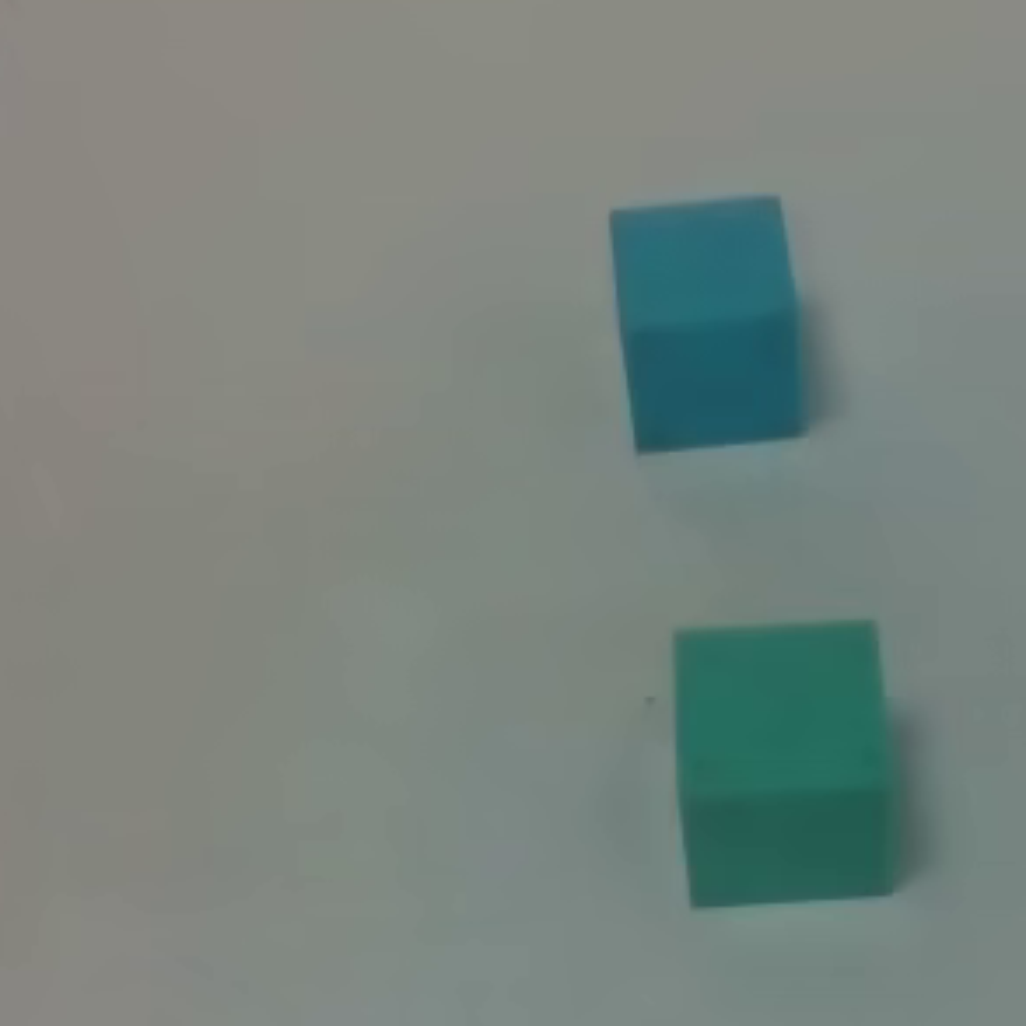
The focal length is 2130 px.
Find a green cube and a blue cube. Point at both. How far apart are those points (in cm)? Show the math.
Green cube: pixel (789, 803), depth ≈ 40.0 cm
Blue cube: pixel (702, 271), depth ≈ 48.6 cm
Offset across the image ≈ 12.1 cm
Depth offset = 48.6 - 40.0 = 8.6 cm
Total distance = sqrt(offset across the image^2 + depth offset^2) = sqrt(12.1^2 + 8.6^2) = 14.8 cm
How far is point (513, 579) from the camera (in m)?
0.48
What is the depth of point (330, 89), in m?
0.60
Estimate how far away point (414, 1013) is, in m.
0.41
